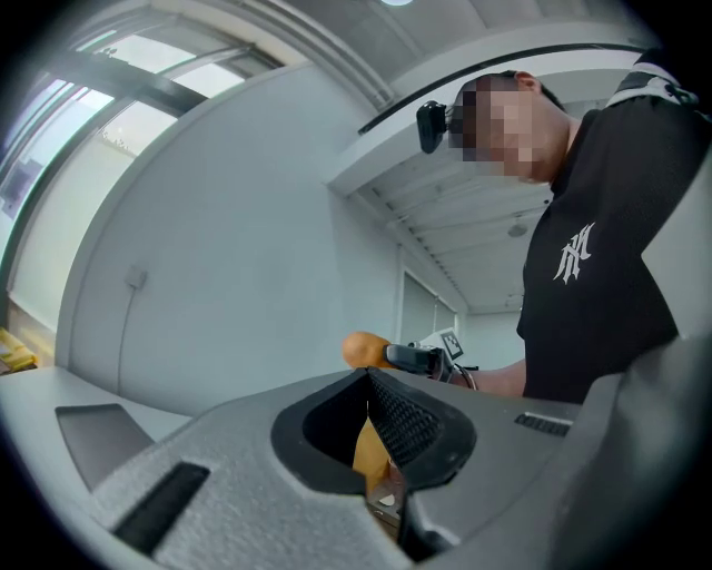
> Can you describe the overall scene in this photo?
A fisheye view looks out past a grey and black gripper into a bright room with pale walls and a large window. On the right, a person with a device strapped to their forehead leans over the work area, their face pixelated.
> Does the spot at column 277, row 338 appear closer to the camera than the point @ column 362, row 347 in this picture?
no
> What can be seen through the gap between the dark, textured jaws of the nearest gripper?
Something yellow-orange shows through the gap, though it isn't clear whether the jaws are touching it.
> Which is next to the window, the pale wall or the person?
The pale wall is next to the window.
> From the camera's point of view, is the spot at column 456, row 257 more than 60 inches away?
yes
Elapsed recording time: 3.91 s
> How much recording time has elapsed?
3.91 s
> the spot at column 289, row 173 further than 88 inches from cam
no
